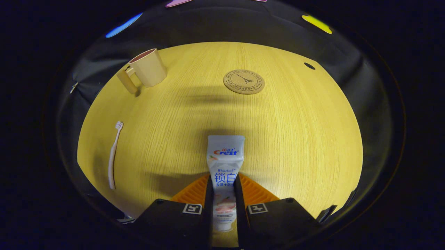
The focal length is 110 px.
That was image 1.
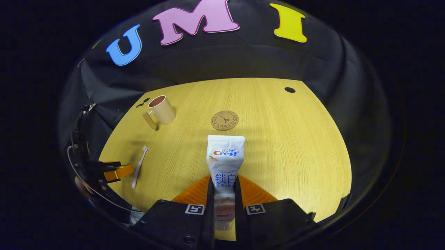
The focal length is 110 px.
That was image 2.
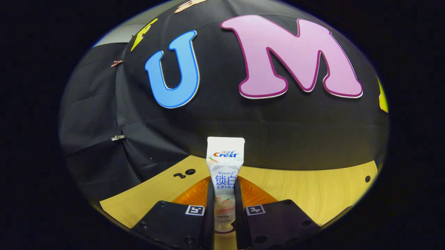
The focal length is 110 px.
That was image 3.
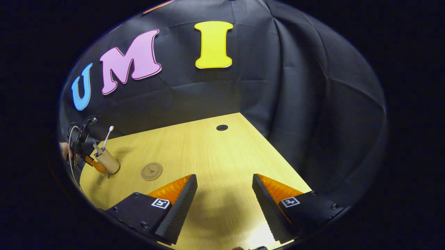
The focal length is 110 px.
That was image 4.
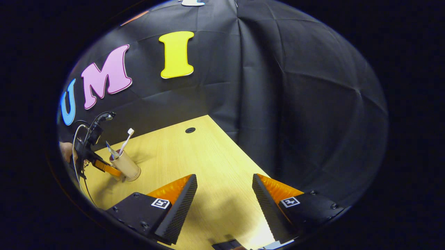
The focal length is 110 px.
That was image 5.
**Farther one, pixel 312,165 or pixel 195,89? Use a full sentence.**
For pixel 312,165 versus pixel 195,89, the deeper object is pixel 195,89.

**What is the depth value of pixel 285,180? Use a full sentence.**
The distance from the camera to pixel 285,180 is 513mm.

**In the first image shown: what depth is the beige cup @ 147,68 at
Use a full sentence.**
From the lens, the beige cup @ 147,68 is about 181mm away.

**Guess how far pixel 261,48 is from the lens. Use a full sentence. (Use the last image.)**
Pixel 261,48 is at a depth of 383mm.

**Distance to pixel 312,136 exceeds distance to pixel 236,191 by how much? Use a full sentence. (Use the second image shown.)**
The offset in depth of pixel 312,136 relative to pixel 236,191 is 183mm.

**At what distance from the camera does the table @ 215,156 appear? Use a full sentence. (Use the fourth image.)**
The range from the camera to the table @ 215,156 is 353mm.

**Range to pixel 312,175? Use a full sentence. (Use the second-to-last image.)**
Pixel 312,175 has a depth from the camera of 396mm.

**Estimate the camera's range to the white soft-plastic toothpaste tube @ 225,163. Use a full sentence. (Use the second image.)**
The camera sees the white soft-plastic toothpaste tube @ 225,163 at a depth of 115mm.

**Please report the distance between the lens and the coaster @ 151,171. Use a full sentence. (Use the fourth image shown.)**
The coaster @ 151,171 appears at a camera distance of 305mm.

